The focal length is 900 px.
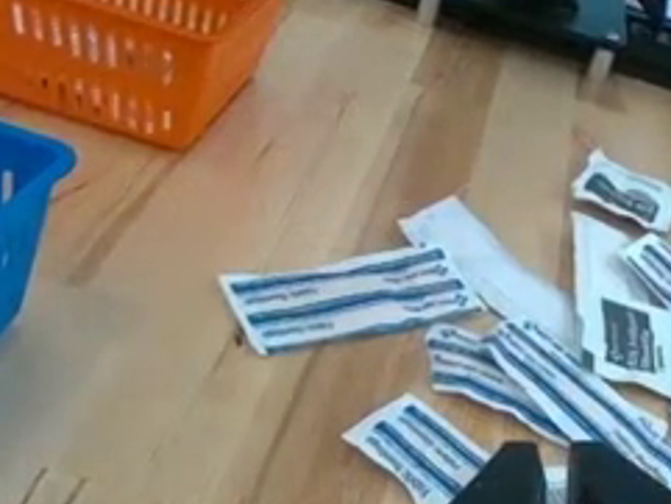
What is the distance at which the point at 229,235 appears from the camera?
1.130ft

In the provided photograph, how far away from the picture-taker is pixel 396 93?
46.7 cm

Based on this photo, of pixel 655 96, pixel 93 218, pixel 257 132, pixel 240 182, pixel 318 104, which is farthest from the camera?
pixel 655 96

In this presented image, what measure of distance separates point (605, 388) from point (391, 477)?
9.1 cm

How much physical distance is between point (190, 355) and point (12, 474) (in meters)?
0.07

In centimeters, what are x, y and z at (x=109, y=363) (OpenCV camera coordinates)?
(-6.6, 3.4, 28.2)

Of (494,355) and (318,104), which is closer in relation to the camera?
(494,355)

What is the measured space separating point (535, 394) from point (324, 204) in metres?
0.12

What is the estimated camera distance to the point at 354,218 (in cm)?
36.8

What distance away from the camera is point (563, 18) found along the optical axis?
536mm

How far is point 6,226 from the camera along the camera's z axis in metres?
0.24

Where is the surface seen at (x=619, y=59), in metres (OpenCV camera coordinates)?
(0.174, -0.118, 0.546)

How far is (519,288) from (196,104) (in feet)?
0.47

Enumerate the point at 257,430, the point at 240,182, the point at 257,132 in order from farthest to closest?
the point at 257,132, the point at 240,182, the point at 257,430

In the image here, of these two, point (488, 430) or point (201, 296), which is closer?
point (488, 430)

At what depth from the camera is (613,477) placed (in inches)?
3.52

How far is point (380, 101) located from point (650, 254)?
0.520 ft

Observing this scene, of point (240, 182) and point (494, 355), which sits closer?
point (494, 355)

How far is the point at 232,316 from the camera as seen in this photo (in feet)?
1.01

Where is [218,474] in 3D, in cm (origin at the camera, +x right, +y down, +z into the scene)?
(-3.2, 6.2, 25.3)

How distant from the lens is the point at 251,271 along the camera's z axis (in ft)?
1.08

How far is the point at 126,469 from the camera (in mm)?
251

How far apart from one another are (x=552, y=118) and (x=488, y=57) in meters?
0.07
